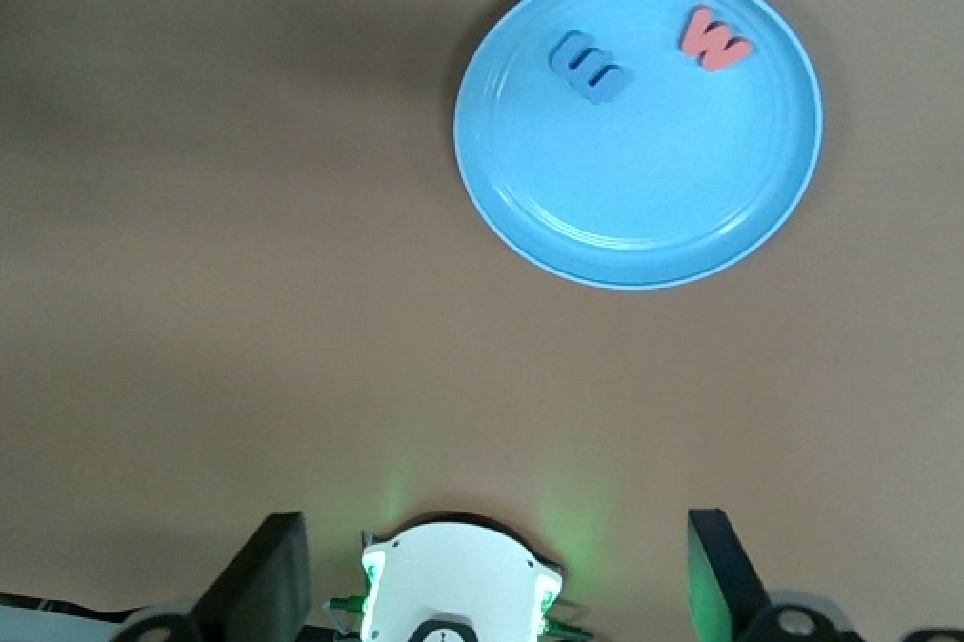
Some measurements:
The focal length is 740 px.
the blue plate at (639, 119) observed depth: 16.3 inches
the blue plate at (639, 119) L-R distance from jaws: 2.6 inches to the right
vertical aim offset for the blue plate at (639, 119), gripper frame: 4.3 inches up
